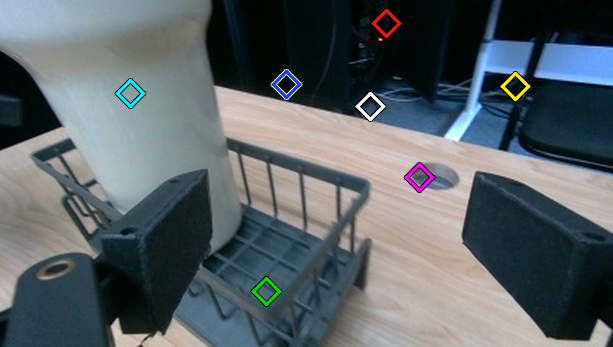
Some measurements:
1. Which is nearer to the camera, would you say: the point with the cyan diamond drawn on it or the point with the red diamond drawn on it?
The point with the cyan diamond drawn on it.
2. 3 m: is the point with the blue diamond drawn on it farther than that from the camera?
No.
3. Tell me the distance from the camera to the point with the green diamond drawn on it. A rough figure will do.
0.2 m.
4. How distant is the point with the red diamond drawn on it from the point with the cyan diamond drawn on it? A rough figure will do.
2.0 m.
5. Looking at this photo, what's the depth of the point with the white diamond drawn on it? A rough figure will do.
1.9 m.
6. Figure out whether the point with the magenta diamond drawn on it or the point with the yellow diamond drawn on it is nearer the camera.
The point with the magenta diamond drawn on it.
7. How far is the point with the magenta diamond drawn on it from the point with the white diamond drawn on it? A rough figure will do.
1.6 m.
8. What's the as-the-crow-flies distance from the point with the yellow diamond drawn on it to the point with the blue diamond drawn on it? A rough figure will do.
1.3 m.
